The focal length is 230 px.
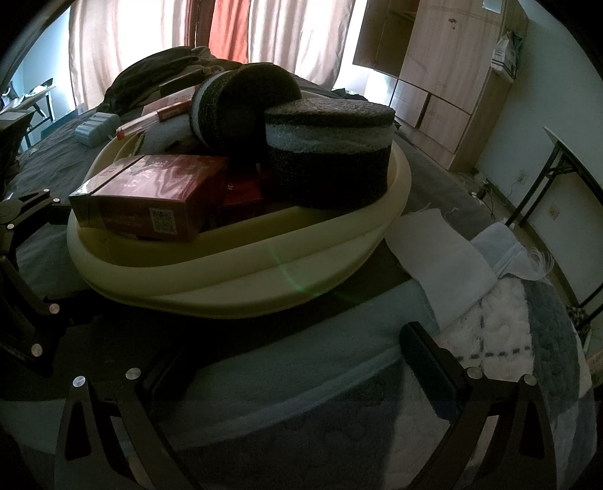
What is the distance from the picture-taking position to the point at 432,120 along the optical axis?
125.7cm

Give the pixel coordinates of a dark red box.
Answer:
(154, 196)

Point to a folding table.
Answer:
[578,164]

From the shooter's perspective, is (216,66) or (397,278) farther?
(216,66)

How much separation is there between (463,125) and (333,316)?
5.418 feet

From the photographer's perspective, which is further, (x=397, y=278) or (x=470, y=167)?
(x=470, y=167)

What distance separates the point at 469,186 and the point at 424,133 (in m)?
0.499

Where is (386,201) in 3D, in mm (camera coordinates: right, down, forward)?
(39, -27, 101)

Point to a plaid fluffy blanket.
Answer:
[501,339]

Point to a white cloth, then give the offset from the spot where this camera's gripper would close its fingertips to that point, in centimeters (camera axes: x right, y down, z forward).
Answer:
[436, 244], offset (8.9, -4.8, 1.1)

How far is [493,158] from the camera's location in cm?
122.5

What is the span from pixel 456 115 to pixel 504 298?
1.608 m

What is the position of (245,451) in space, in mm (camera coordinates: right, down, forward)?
(-23, 77, 71)

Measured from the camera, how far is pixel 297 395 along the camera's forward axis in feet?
0.286

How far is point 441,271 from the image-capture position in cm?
12.7

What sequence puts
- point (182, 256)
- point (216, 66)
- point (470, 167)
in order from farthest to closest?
point (470, 167), point (216, 66), point (182, 256)

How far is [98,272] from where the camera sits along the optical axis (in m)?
0.063

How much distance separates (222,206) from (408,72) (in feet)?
6.494

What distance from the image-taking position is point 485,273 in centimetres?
12.7

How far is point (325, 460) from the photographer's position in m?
0.071

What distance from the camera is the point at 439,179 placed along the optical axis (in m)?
0.201
